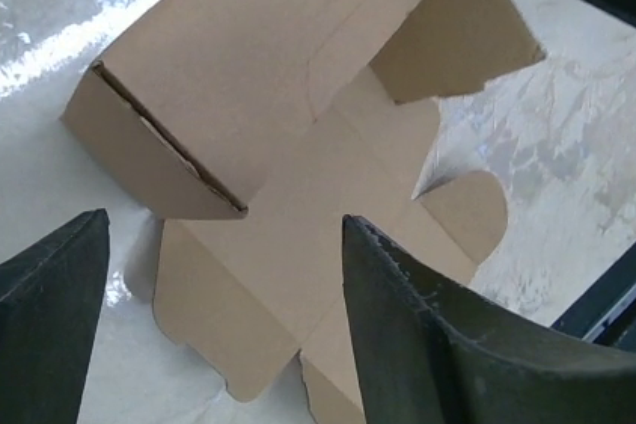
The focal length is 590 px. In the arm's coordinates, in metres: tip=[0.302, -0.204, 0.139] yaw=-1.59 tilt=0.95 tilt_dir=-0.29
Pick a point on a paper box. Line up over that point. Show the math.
Paper box: at (210, 89)
Going straight down, the gripper lands at: (155, 201)
Error right in the picture: about 0.004 m
Error up in the picture: about 0.036 m
Picture right, in the arm's axes = (cos(yaw), sin(yaw)) = (cos(-1.59), sin(-1.59)) = (-0.019, -1.000)
Picture up, in the arm's axes = (-sin(yaw), cos(yaw)) = (1.000, -0.019)
Move = error right * picture right + error up * picture up = 0.004 * (-0.019, -1.000) + 0.036 * (1.000, -0.019) = (0.036, -0.005) m
Goal = tip + move = (0.302, -0.204) + (0.036, -0.005) = (0.338, -0.209) m
Length of the move = sqrt(0.036^2 + (-0.005)^2) = 0.036 m
Already lined up (within 0.02 m)? 0.036 >= 0.02, so no
